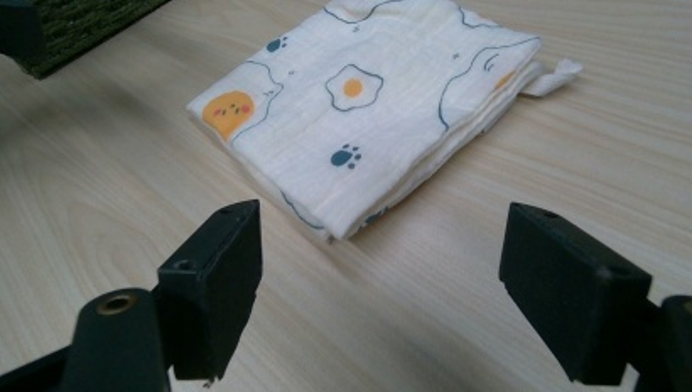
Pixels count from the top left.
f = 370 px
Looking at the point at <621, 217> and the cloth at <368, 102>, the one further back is the cloth at <368, 102>.
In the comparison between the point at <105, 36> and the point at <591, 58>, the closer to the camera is the point at <591, 58>.
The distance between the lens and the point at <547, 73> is 196 millimetres.
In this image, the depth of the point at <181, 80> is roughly 259 millimetres.
